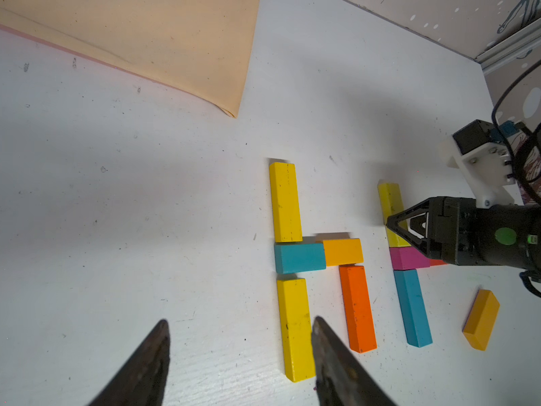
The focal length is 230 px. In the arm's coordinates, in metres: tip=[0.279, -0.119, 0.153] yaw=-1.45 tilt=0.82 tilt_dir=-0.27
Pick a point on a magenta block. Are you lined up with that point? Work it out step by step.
Magenta block: pixel (407, 258)
Where the gripper would land, going straight down: (183, 294)
Offset right in the image ≈ 0.304 m
Offset up in the image ≈ 0.035 m
Image right, in the arm's axes = (cos(yaw), sin(yaw)) = (cos(-1.45), sin(-1.45)) = (0.121, -0.993)
Image up, in the arm's axes = (-sin(yaw), cos(yaw)) = (0.993, 0.121)
Move = offset right × image right + offset up × image up = 0.304 × (0.121, -0.993) + 0.035 × (0.993, 0.121) = (0.072, -0.298) m
Goal = tip + move = (0.279, -0.119) + (0.072, -0.298) = (0.351, -0.417) m
Length of the move = √(0.072² + (-0.298)²) = 0.307 m
Lined up (within 0.02 m)? 0.307 ≥ 0.02, so no
